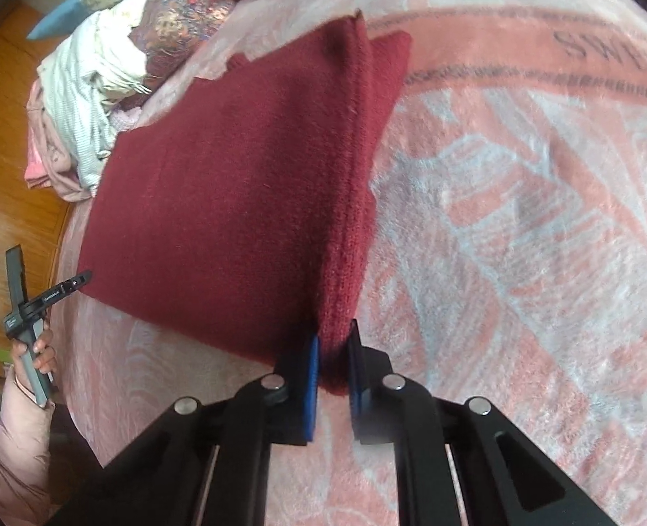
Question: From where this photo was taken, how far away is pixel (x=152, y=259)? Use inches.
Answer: I'd estimate 8.1in.

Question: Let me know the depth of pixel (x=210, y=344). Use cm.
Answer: Pixel (x=210, y=344) sits about 17.2cm away.

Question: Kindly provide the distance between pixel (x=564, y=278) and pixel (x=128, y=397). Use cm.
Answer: Just about 37.9cm.

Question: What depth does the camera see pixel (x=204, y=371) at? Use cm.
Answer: I'd estimate 17.4cm.

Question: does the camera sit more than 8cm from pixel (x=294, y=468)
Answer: yes

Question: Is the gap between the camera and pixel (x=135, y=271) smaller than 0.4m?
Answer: yes

